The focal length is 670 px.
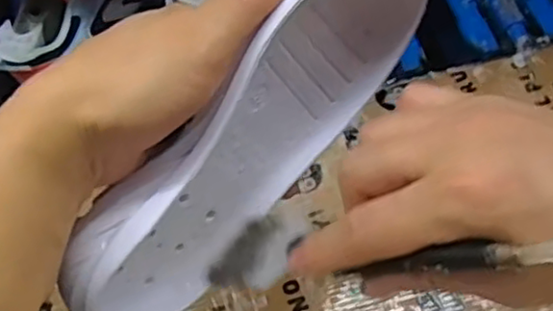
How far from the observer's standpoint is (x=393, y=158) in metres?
0.267

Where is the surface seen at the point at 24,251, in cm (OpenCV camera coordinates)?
(-9.8, 3.7, 25.9)

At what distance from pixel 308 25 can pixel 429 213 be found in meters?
0.109

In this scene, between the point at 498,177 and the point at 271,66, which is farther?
the point at 271,66

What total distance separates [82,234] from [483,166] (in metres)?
0.174

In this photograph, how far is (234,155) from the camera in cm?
32.6

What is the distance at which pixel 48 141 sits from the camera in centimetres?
25.3

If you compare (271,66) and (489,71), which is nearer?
(271,66)

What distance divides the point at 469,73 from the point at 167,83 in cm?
36.6

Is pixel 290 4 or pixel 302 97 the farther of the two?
pixel 302 97

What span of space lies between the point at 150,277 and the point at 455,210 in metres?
0.165

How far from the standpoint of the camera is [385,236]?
256 millimetres

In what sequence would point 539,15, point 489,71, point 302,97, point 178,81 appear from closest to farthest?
point 178,81 → point 302,97 → point 489,71 → point 539,15

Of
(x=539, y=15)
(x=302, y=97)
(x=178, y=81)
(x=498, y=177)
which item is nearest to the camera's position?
(x=498, y=177)

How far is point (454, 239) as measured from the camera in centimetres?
24.3

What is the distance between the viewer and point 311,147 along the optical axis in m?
0.349

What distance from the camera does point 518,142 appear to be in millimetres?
247

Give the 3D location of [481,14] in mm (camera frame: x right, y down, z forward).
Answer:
(193, -132, 635)

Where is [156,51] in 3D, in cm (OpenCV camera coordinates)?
(-4.7, -4.1, 26.1)

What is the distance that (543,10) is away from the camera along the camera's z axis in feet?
2.070

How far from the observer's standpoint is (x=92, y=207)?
0.994ft

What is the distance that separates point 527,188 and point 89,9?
444mm

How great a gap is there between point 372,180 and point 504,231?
5.6cm
